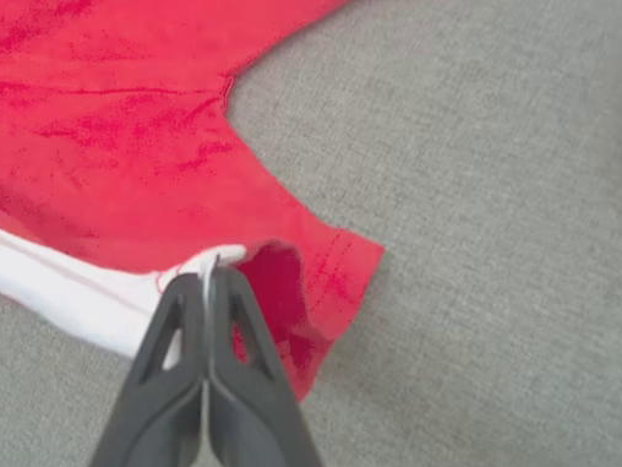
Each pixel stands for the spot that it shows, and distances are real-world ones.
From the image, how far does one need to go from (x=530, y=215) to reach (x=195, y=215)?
110mm

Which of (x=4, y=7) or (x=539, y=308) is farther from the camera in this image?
(x=4, y=7)

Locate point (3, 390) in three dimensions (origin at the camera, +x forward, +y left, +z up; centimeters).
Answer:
(23.1, 12.3, -6.4)

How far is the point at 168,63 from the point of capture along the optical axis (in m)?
0.239

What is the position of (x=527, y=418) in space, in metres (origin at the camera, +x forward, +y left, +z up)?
(0.195, -0.061, -0.053)

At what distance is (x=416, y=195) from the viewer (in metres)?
0.216

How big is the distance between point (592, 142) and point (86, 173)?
0.172 m

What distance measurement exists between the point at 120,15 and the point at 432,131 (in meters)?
0.137

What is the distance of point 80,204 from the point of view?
0.204m

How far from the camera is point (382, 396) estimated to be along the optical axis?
0.203m

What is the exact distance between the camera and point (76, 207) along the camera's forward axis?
20.4 centimetres

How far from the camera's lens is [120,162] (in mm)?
222

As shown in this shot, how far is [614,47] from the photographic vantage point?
22.0 cm

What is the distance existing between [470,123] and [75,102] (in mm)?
151

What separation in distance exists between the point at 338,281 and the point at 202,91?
9.2cm

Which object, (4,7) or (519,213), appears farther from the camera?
(4,7)

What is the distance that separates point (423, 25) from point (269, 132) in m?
0.070

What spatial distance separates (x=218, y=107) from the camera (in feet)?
0.758

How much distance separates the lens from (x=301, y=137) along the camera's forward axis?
0.749 ft

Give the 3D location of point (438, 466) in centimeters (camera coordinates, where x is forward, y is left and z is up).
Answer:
(19.6, -3.7, -6.9)
